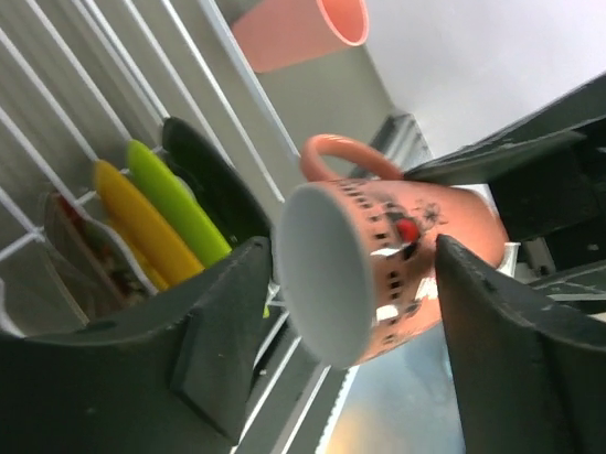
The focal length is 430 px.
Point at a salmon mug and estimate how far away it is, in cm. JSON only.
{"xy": [353, 238], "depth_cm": 13.8}
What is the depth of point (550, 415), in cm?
6.1
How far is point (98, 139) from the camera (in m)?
0.33
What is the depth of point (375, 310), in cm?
13.7
